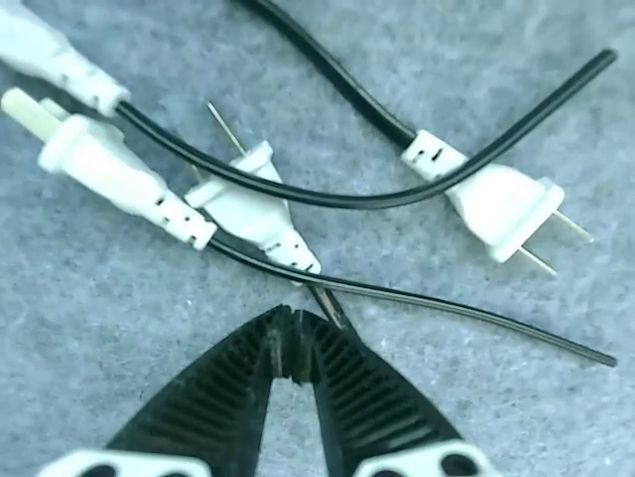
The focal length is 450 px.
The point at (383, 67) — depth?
113 mm

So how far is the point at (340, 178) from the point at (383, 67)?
30 mm

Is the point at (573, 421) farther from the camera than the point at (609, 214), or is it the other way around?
the point at (573, 421)

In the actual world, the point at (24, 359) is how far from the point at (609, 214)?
187 mm

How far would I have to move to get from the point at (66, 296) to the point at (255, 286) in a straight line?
58 mm

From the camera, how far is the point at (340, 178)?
123 mm

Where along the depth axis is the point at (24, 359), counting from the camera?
148 mm

